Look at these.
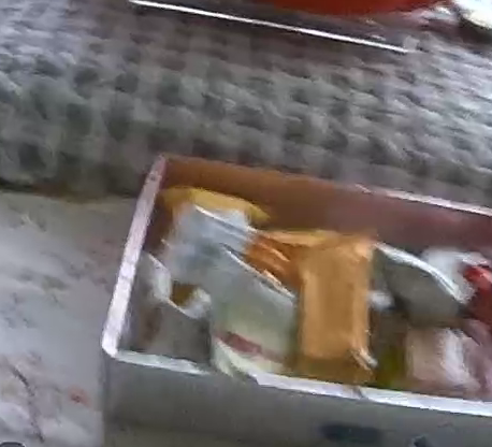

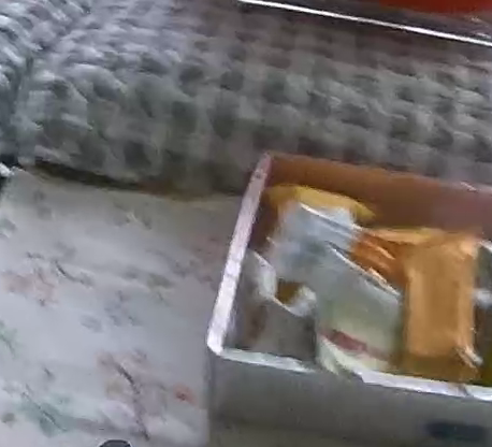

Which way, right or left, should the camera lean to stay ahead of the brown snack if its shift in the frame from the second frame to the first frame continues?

Left

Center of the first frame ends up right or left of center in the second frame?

Right

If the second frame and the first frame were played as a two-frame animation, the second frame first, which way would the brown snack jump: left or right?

Left

